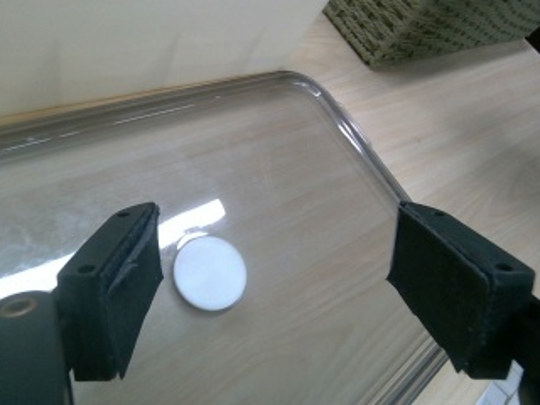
**Pixel (248, 232) or pixel (513, 115): which one is nearer the camera?**
Pixel (248, 232)

**farther from camera: the disc near (210, 272) than pixel (388, 115)? Write 1 for yes and 0 for no.**
0

**Compared with pixel (333, 323), is pixel (27, 238) farther from the camera? Write 1 for yes and 0 for no.**
0

